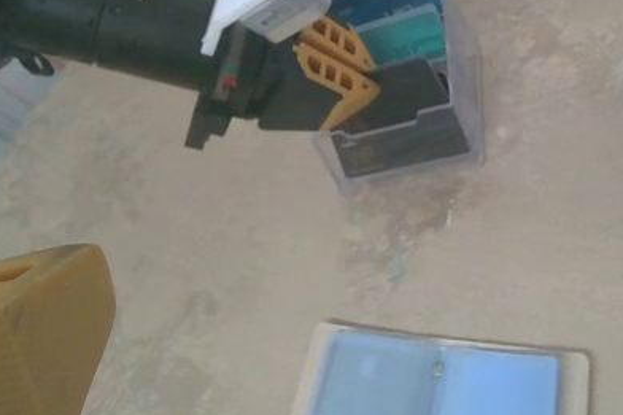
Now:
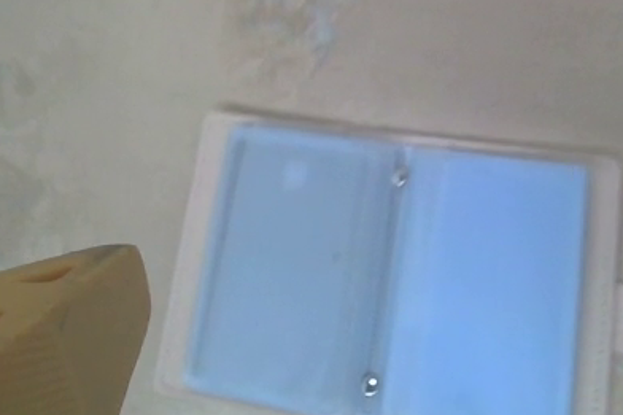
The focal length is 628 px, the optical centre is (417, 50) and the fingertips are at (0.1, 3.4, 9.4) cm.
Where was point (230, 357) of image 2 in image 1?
out of view
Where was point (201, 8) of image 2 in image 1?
[323, 253]
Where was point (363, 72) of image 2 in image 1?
[420, 294]
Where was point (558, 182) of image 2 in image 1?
[538, 370]
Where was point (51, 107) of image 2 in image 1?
[225, 323]
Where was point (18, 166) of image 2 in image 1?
[197, 365]
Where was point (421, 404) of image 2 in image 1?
out of view
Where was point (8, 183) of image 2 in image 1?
[189, 378]
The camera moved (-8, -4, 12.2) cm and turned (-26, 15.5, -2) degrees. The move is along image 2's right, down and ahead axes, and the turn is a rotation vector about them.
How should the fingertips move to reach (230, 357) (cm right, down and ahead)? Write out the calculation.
Match in image 1: out of view, so can't triangulate
Depth by eye ≈ 22.9 cm
Right of the camera = (x - centre x) · depth / focal length = (230 - 417) · 22.9 / 628 = -6.8 cm
Down from the camera = (y - centre y) · depth / focal length = (357 - 50) · 22.9 / 628 = 11.2 cm
Offset = (right, down, depth) - fingertips = (-6.8, 11.2, 22.9) - (0.1, 3.4, 9.4) = (-6.9, 7.8, 13.5) cm
Is that point where the fingertips would close? no
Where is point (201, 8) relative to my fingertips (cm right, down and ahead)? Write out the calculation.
Match in image 1: (323, 253)
Lens distortion: small
Without the rotation = (323, 253) rotated by (26, -15.5, 2) degrees = (140, -43)
Disparity in x = 140 - 201 = -61 px
Pixels from centre = 140 - 417 = -277 px
Depth = (focal length · move right - pixels from centre · move ahead) / disparity = (628 · (-8) - (-277) · 12.2) / (-61) = (-5024 - (-3379.4)) / (-61) = -1644.6 / (-61) = 27.0 cm
Right of the camera = (x - centre x) · depth / focal length = (201 - 417) · 27.0 / 628 = -9.3 cm
Down from the camera = (y - centre y) · depth / focal length = (8 - 50) · 27.0 / 628 = -1.8 cm
Offset = (right, down, depth) - fingertips = (-9.3, -1.8, 27.0) - (0.1, 3.4, 9.4) = (-9.4, -5.2, 17.6) cm
Is that point where the fingertips would close? no
